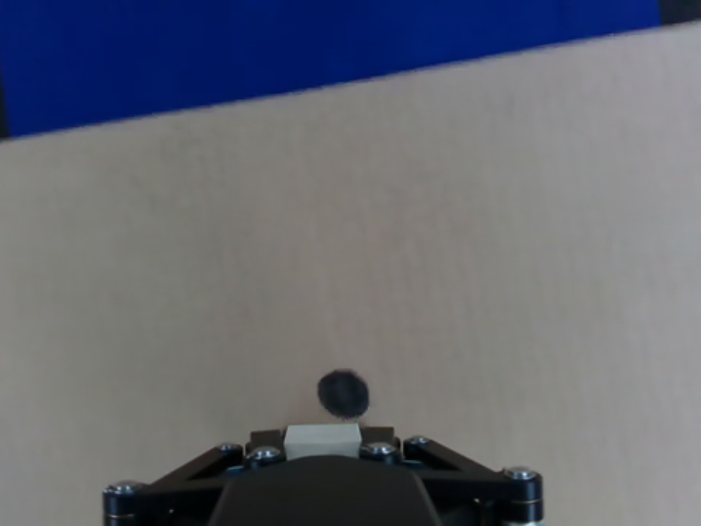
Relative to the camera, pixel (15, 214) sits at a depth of 29cm.
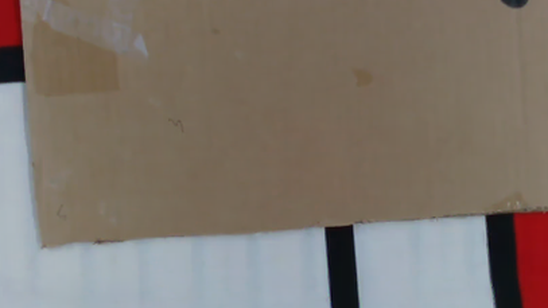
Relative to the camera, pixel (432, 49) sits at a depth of 44cm.
